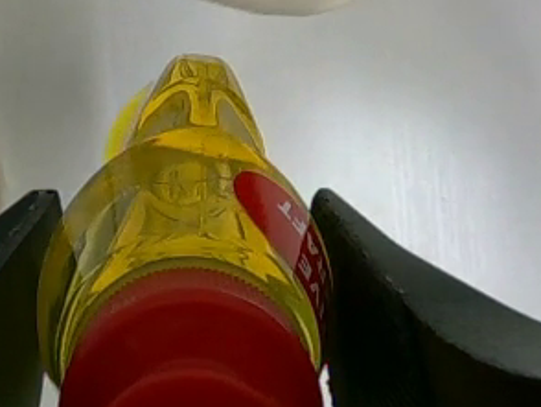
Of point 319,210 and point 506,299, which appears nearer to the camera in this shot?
point 319,210

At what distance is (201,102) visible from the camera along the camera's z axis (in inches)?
6.51

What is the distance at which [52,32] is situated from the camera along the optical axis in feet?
1.193

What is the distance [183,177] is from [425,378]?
0.172 feet

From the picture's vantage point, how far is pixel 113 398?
0.077 metres

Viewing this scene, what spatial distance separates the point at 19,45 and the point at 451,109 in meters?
0.241

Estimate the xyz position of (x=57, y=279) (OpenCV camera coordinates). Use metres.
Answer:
(-0.032, 0.011, 0.107)

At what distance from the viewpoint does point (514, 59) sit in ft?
1.370

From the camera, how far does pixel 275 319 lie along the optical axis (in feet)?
0.285

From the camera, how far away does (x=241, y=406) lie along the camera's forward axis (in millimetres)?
77

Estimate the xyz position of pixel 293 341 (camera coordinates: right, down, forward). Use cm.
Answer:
(0.2, 1.6, 8.7)

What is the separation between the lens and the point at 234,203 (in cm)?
11.3

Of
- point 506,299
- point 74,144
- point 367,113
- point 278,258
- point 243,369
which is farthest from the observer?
point 506,299

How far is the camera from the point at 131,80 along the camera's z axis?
0.377m

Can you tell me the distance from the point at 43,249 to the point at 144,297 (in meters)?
0.050

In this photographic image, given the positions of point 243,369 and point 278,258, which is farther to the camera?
point 278,258

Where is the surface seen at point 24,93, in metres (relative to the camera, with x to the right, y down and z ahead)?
(-0.130, -0.058, 0.367)

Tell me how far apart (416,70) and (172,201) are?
1.053 ft

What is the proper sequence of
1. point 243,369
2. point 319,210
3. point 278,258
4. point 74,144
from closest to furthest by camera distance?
1. point 243,369
2. point 278,258
3. point 319,210
4. point 74,144

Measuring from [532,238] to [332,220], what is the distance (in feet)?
1.113

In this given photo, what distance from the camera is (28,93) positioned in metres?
0.367

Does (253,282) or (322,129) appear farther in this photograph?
(322,129)

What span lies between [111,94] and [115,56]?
0.021 meters
